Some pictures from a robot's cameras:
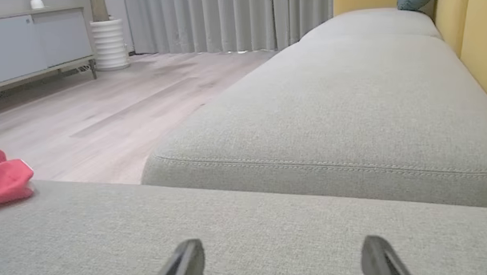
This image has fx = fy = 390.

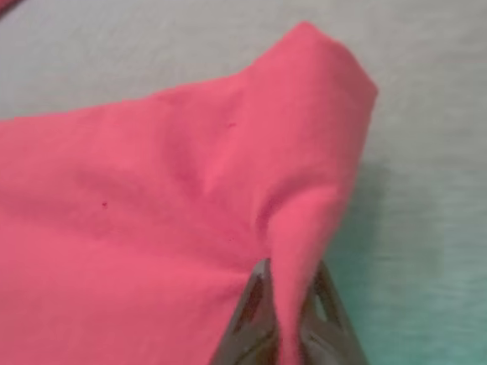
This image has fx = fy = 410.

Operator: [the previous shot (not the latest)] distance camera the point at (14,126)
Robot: 2.13 m or so.
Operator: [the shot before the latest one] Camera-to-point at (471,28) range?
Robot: It's 1.18 m away.
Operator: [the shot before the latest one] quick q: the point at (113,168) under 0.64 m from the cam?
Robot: nope
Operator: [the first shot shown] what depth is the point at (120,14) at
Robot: I'd estimate 4.06 m.
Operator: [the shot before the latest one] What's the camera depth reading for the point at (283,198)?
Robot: Maybe 0.35 m.
